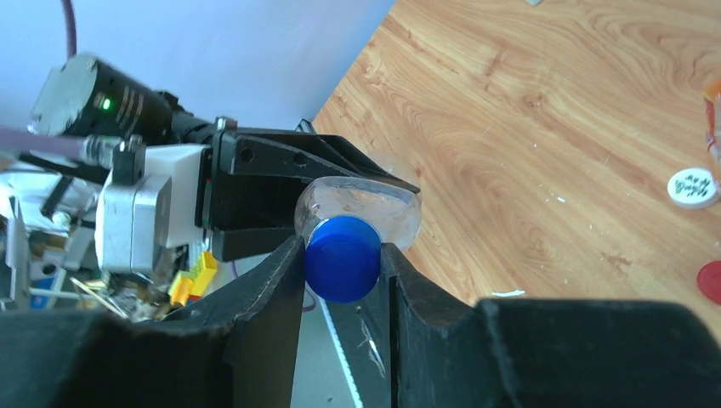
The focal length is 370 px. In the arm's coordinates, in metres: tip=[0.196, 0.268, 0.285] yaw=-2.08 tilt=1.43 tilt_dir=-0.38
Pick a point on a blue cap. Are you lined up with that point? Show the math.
Blue cap: pixel (343, 246)
Going straight down, the gripper lands at: (342, 245)
Gap right in the image: about 0.010 m
Gap up in the image: about -0.006 m
Image right, in the arm's axes = (cos(yaw), sin(yaw)) = (cos(-2.08), sin(-2.08)) = (-0.487, -0.873)
Image up, in the arm's axes = (-sin(yaw), cos(yaw)) = (0.873, -0.487)
Move = gap right * image right + gap up * image up = 0.010 * (-0.487, -0.873) + (-0.006) * (0.873, -0.487) = (-0.010, -0.006) m
New position = tip + move = (0.196, 0.268) + (-0.010, -0.006) = (0.186, 0.262) m
Length of the move = sqrt((-0.010)^2 + (-0.006)^2) = 0.012 m
Lined up (within 0.02 m)? 0.012 < 0.02, so yes
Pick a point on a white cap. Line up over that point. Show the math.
White cap: pixel (692, 183)
Going straight down, the gripper lands at: (342, 245)
Gap right in the image: about 0.117 m
Gap up in the image: about 0.088 m
Image right, in the arm's axes = (cos(yaw), sin(yaw)) = (cos(-2.08), sin(-2.08)) = (-0.487, -0.873)
Image up, in the arm's axes = (-sin(yaw), cos(yaw)) = (0.873, -0.487)
Move = gap right * image right + gap up * image up = 0.117 * (-0.487, -0.873) + 0.088 * (0.873, -0.487) = (0.020, -0.145) m
New position = tip + move = (0.196, 0.268) + (0.020, -0.145) = (0.216, 0.123) m
Length of the move = sqrt(0.020^2 + (-0.145)^2) = 0.146 m
Already lined up (within 0.02 m)? 0.146 >= 0.02, so no
